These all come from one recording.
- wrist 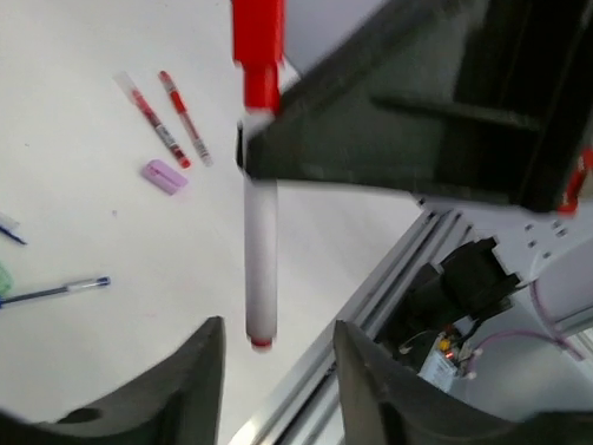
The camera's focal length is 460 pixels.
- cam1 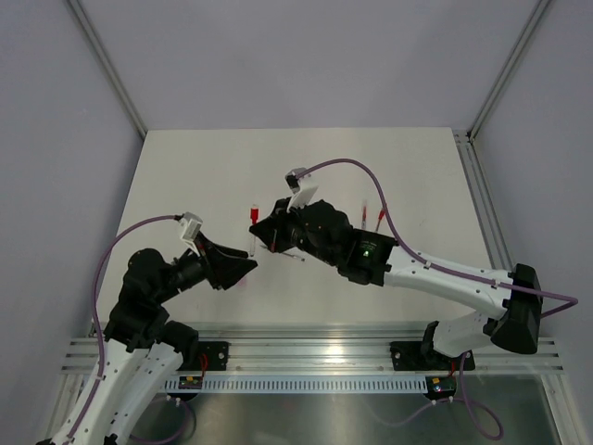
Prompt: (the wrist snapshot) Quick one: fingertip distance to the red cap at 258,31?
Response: 3.4 inches

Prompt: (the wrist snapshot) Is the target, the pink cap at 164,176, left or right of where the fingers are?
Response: Left

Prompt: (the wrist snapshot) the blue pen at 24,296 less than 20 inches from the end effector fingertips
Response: Yes

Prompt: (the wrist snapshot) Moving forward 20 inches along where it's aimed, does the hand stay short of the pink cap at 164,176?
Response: No

